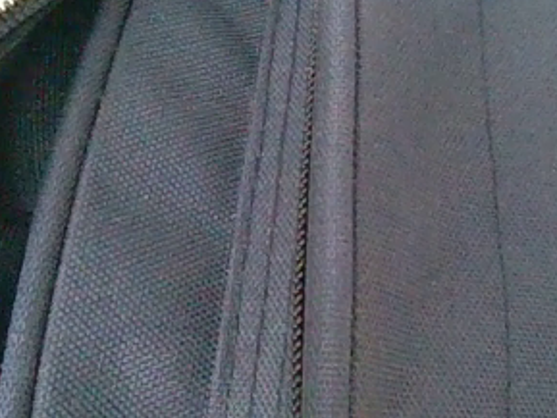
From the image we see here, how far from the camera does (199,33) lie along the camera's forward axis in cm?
14.5

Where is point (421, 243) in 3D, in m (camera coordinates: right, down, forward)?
(0.025, 0.006, 0.132)

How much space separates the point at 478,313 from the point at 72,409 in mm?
72

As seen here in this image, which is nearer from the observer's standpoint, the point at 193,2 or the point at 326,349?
the point at 326,349

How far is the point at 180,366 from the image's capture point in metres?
0.126

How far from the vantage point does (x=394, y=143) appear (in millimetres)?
132

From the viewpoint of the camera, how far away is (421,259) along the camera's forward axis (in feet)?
0.431

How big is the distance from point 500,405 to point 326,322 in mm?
44

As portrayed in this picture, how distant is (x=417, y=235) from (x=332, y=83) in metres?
0.030

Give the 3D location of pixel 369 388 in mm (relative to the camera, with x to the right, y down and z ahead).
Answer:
(14, 28, 118)

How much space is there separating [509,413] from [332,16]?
76 millimetres

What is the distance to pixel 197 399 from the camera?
4.86 inches

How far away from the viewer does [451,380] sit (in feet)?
0.422

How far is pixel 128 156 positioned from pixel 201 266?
0.024 m

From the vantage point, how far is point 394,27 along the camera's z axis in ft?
0.453

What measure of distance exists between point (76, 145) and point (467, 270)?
0.240 feet

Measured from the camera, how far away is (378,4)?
13.7 centimetres

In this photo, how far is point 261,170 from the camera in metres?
0.126

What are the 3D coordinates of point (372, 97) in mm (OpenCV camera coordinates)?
(16, -19, 131)
